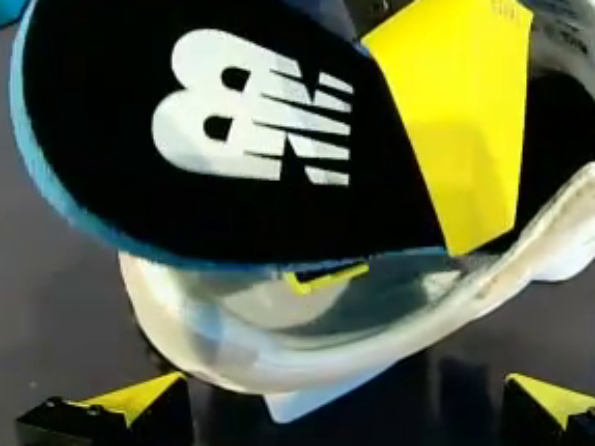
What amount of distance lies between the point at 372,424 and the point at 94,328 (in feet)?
0.477

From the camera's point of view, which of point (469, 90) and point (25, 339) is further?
point (25, 339)

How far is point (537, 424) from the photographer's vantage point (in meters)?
0.082

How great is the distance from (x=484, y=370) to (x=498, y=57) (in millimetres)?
161

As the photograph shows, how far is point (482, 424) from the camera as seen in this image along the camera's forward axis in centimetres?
17.2

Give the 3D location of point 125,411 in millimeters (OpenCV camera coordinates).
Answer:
(-36, 39, 80)

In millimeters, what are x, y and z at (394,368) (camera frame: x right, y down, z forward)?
(43, 66, 186)

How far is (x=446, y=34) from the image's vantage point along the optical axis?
6.2cm

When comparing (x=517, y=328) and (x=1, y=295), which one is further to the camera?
(x=1, y=295)

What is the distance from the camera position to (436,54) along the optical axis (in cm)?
6.4

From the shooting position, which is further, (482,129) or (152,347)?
(152,347)

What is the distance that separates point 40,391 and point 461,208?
0.233 m

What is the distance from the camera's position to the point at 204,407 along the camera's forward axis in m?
0.189

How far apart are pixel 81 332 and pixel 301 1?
24.4 centimetres

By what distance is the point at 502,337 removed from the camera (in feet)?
0.606

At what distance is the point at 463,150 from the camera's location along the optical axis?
66mm

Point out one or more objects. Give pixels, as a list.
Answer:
- black insole [104,154]
- white logo [243,108]

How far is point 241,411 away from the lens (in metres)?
0.187
